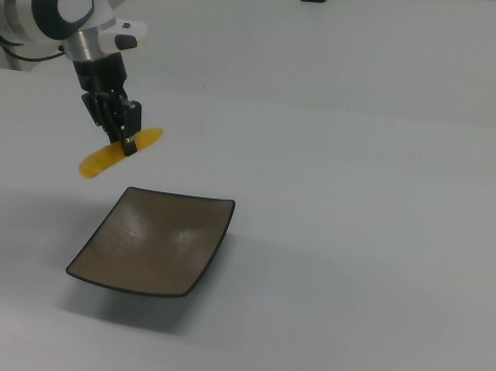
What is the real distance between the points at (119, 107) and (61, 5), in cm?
21.4
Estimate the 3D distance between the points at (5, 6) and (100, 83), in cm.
19.2
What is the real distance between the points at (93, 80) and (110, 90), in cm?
3.2
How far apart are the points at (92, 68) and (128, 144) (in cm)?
14.6
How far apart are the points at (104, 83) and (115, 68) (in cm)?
2.9
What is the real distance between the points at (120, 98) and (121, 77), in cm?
3.3
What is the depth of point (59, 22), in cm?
84.1
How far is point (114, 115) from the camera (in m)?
1.013
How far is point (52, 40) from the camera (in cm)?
86.0
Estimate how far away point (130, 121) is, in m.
0.995
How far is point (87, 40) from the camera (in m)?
0.937
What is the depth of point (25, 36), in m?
0.854
